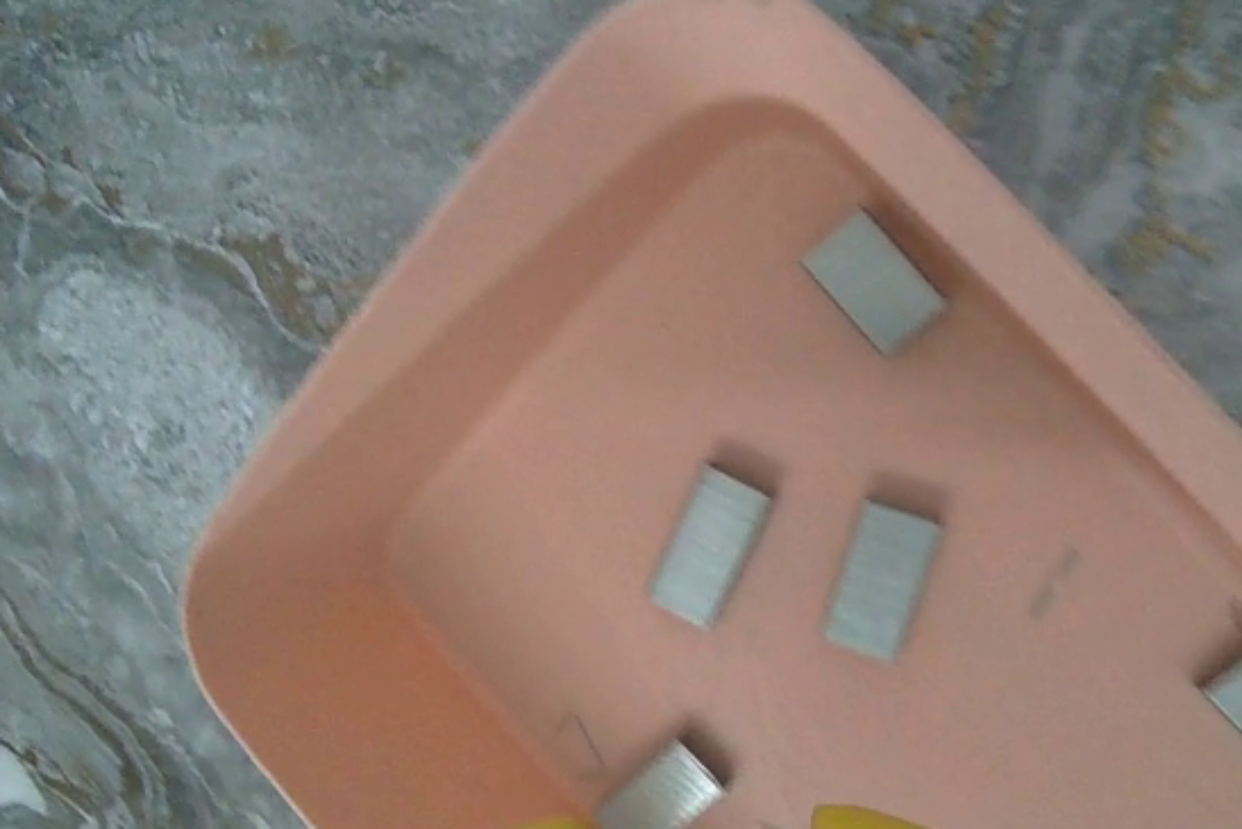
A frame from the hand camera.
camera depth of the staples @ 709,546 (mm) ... 149
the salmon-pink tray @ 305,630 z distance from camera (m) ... 0.15
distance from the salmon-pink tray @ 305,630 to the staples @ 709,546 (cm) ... 7
